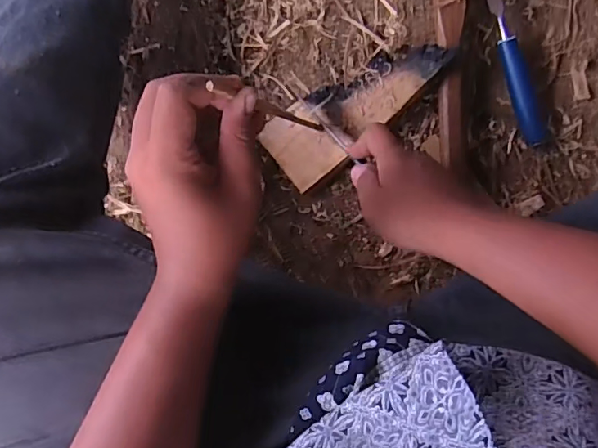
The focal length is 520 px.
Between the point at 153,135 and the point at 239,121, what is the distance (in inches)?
2.05

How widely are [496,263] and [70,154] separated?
0.34 m

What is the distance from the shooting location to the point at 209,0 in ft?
1.98

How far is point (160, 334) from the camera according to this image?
1.051 ft

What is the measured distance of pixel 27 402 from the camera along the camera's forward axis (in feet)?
1.16

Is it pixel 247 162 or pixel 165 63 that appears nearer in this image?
pixel 247 162

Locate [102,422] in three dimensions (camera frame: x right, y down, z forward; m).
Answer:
(-0.112, 0.114, 0.306)

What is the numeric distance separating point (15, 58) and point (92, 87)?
6.1 cm

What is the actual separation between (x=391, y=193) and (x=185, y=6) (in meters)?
0.37

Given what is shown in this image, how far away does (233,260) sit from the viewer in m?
0.33

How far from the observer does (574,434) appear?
0.23m

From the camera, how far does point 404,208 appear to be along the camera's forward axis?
39.1 centimetres

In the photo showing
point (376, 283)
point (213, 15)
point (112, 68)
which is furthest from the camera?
point (213, 15)

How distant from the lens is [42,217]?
15.65 inches

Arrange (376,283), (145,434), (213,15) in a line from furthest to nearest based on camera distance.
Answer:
(213,15), (376,283), (145,434)

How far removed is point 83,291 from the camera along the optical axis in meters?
0.37

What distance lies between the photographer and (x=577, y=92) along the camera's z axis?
52.1 centimetres

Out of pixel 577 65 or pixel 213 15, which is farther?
pixel 213 15

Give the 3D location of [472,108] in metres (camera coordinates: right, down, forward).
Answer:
(0.182, -0.122, 0.541)

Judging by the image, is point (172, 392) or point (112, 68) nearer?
point (172, 392)

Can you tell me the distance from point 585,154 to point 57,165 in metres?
0.49

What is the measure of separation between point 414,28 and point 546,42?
0.456 feet

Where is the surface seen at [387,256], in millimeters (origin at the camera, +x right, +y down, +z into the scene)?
(93, 34, 542)
